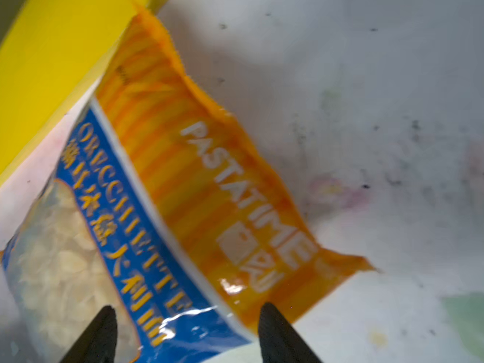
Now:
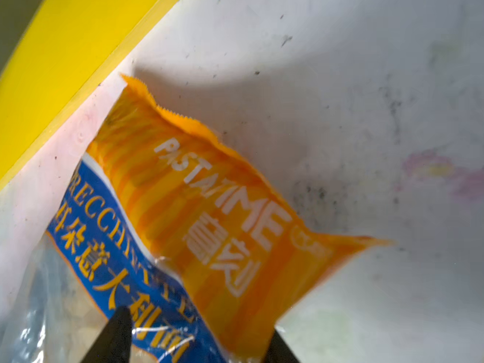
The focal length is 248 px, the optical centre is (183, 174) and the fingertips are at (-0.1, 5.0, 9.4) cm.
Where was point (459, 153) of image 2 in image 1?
[345, 176]
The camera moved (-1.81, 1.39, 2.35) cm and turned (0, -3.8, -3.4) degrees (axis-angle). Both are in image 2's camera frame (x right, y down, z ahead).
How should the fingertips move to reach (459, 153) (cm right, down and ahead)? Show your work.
Same point in image 1: (345, 176)
Lens distortion: small
With the camera's turn undone = (345, 176) rotated by (0, 3.8, 3.4) degrees = (369, 187)
Parallax in x = 369 − 459 = -90 px
Pixels from centre = 369 − 183 = 186 px
Depth = (focal length × move right − pixels from centre × move ahead) ÷ parallax = (248 × (-1.81) − 186 × 2.35) ÷ (-90) = (-448.88 − 437.1) ÷ (-90) = -885.98 ÷ (-90) = 9.8 cm
Right of the camera = (x − centre x) × depth ÷ focal length = (459 − 183) × 9.8 ÷ 248 = 10.9 cm
Down from the camera = (y − centre y) × depth ÷ focal length = (153 − 174) × 9.8 ÷ 248 = -0.8 cm
Offset = (right, down, depth) − fingertips = (10.9, -0.8, 9.8) − (-0.1, 5.0, 9.4) = (11.0, -5.8, 0.4) cm
Would closing now pinch that exact spot? no
